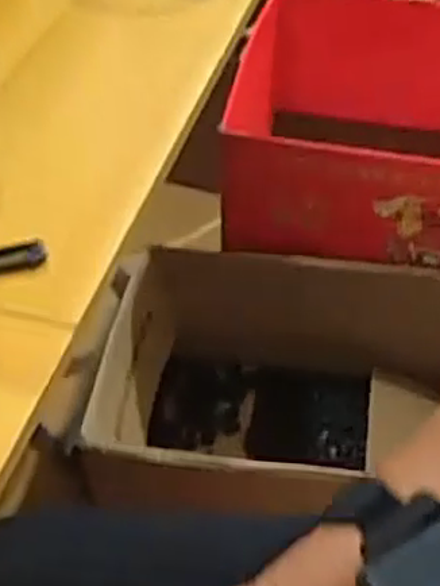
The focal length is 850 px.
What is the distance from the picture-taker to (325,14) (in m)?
1.133

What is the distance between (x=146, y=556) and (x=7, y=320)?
0.165 metres

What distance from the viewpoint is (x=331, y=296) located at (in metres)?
1.007

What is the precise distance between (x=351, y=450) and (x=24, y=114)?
0.574 m

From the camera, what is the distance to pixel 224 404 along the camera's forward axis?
1.071m

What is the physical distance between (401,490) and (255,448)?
77.2 cm

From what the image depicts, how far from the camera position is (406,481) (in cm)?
31.0

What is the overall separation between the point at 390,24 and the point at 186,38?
0.430 m

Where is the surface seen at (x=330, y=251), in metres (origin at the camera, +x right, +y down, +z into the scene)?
(0.126, -0.046, 0.977)

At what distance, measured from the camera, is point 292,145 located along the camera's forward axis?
35.42 inches

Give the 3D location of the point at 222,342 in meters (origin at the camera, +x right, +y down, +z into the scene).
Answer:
(0.003, 0.062, 1.066)

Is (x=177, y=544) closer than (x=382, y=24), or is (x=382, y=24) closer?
(x=177, y=544)

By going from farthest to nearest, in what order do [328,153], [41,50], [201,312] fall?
[201,312] > [328,153] > [41,50]

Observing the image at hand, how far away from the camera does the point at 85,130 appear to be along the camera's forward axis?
74.7cm

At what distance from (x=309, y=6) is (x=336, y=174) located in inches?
12.55

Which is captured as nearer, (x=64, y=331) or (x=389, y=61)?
(x=64, y=331)

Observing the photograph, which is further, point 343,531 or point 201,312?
point 201,312

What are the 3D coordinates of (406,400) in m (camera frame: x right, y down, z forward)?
(0.237, 0.136, 1.064)

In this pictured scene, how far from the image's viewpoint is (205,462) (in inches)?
31.24

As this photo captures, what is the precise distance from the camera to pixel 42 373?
0.492 metres

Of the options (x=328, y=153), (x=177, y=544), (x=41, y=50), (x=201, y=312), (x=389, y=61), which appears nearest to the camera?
(x=177, y=544)

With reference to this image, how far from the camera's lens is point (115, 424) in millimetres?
936

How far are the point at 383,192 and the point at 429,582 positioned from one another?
2.266 ft
